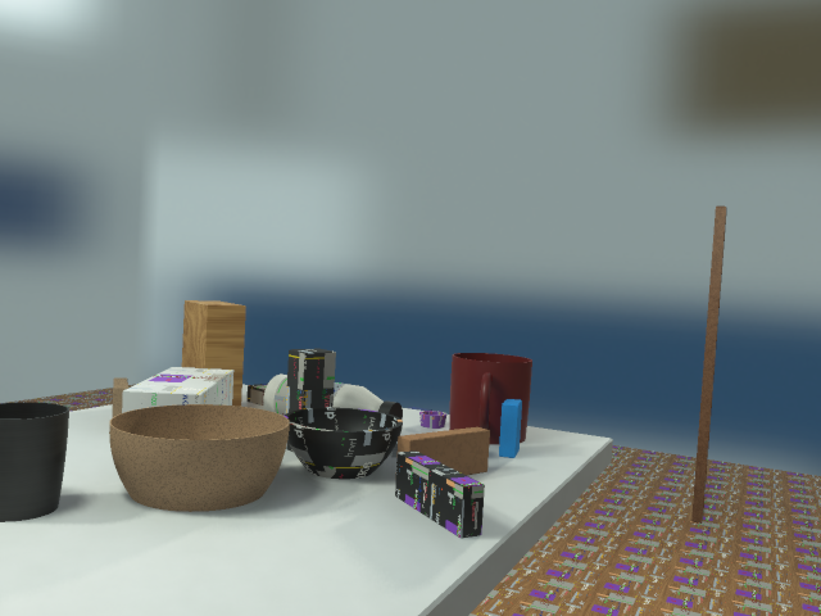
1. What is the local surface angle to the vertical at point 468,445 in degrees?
0 degrees.
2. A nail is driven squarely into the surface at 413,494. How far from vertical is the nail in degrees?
90 degrees.
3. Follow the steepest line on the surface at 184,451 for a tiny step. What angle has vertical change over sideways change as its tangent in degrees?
87 degrees.
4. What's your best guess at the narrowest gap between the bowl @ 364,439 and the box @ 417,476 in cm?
3.4 cm.
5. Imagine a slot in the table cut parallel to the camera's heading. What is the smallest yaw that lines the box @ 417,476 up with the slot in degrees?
28 degrees.
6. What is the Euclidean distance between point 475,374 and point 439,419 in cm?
9.3 cm.
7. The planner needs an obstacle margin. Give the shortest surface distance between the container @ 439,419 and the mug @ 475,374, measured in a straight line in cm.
1.1 cm.
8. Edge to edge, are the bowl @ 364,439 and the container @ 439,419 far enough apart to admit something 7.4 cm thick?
Yes.
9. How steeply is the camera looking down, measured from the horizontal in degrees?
3 degrees.
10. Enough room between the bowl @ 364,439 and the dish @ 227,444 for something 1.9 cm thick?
No.
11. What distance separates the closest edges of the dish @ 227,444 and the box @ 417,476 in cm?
8.6 cm.
